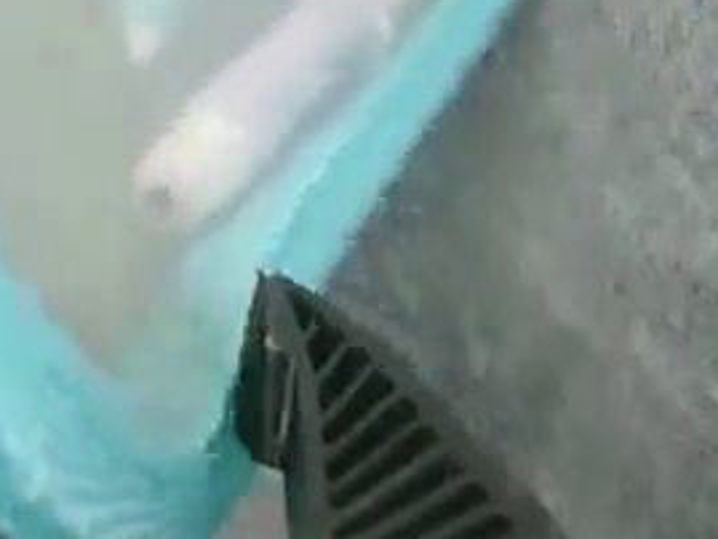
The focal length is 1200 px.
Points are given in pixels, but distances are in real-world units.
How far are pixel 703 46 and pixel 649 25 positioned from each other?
1.3 centimetres

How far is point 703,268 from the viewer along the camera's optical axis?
0.824 feet

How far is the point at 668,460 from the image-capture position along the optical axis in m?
0.245

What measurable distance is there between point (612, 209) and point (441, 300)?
4.1 cm

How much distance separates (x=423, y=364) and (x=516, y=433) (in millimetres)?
22

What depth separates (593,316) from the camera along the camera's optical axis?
24.4cm

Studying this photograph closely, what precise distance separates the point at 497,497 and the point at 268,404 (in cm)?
2.7

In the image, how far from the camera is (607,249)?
0.807 ft

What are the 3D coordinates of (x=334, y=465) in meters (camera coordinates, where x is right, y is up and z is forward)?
(-0.002, -0.016, 0.102)

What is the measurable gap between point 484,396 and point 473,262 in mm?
26

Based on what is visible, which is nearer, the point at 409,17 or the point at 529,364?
the point at 409,17

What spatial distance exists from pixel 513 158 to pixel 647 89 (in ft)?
0.111

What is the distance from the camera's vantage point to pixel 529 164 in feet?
0.798

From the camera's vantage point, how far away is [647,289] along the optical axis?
0.812 feet

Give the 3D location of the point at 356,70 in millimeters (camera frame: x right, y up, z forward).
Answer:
(0, 32, 194)

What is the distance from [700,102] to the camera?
0.836 feet

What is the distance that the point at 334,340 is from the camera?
0.118 metres

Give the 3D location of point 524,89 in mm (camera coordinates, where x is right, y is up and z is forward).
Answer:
(34, 37, 245)

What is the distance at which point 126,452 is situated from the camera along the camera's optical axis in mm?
110
